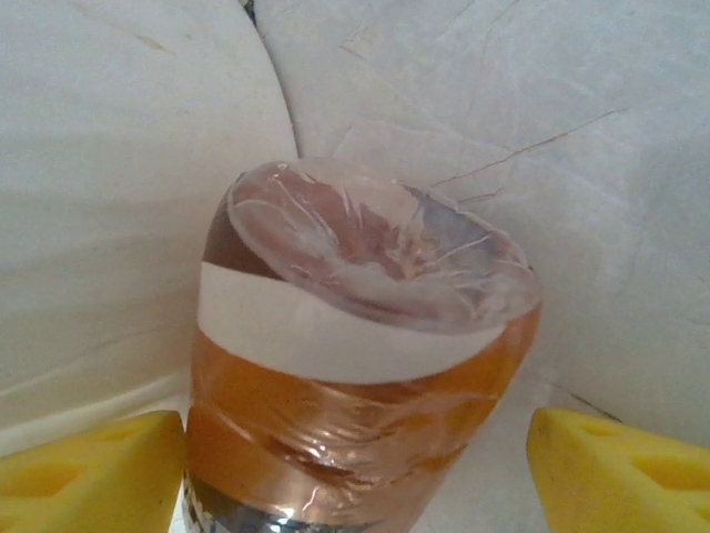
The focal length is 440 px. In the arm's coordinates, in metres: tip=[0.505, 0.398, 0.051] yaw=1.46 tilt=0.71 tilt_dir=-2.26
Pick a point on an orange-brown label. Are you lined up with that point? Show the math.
Orange-brown label: pixel (355, 366)
Where the gripper would land, going straight down: (356, 432)
Error right in the image: about 0.016 m
Error up in the image: about 0.024 m
Image right, in the arm's axes = (cos(yaw), sin(yaw)) = (cos(1.46), sin(1.46)) = (0.111, 0.994)
Image up, in the arm's axes = (-sin(yaw), cos(yaw)) = (-0.994, 0.111)
Move = error right * image right + error up * image up = 0.016 * (0.111, 0.994) + 0.024 * (-0.994, 0.111) = (-0.022, 0.019) m
Goal = tip + move = (0.505, 0.398) + (-0.022, 0.019) = (0.483, 0.417) m
Length of the move = sqrt((-0.022)^2 + 0.019^2) = 0.029 m
Lined up (within 0.02 m)? 0.029 >= 0.02, so no
